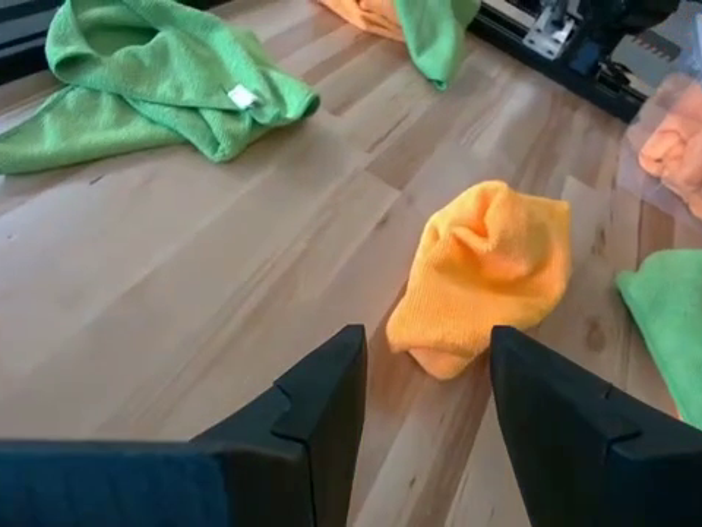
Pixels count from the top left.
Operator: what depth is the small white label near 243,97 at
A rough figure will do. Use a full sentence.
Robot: The scene depth at the small white label near 243,97 is 0.38 m.
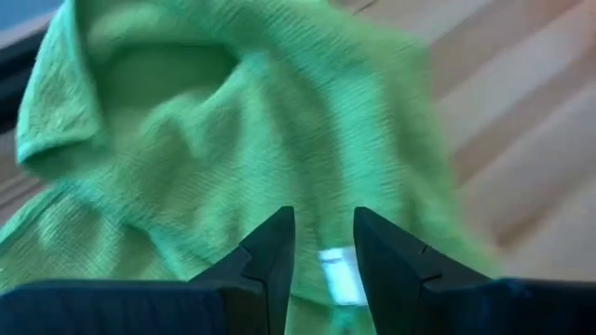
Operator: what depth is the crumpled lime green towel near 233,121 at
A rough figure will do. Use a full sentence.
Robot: The scene depth at the crumpled lime green towel near 233,121 is 0.11 m.
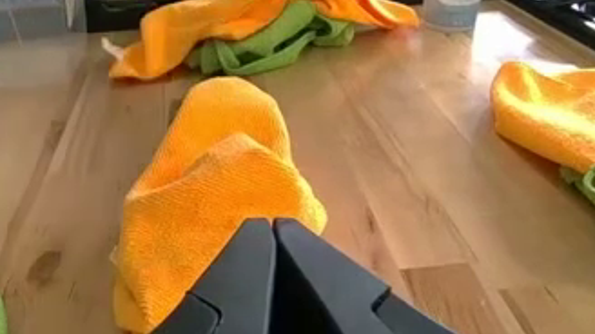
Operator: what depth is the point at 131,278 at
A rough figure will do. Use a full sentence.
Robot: The scene depth at the point at 131,278 is 0.27 m.
